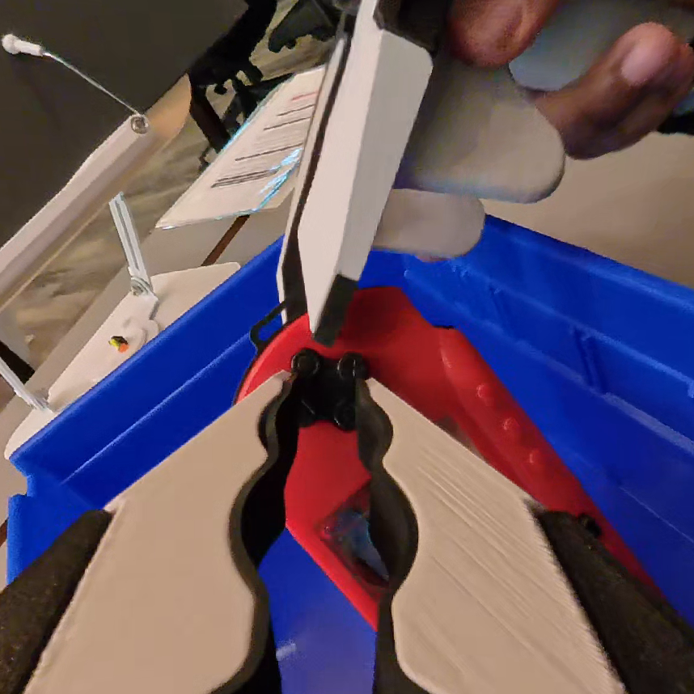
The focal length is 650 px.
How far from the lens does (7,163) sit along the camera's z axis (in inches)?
16.69

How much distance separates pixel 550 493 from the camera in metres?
0.158

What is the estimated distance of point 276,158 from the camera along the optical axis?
719 mm

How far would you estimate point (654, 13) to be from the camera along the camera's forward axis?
7.92 inches

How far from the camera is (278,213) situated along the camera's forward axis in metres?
0.617

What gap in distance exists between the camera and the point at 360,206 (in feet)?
0.491

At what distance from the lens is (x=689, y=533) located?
8.60 inches

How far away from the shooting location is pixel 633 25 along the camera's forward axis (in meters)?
0.200
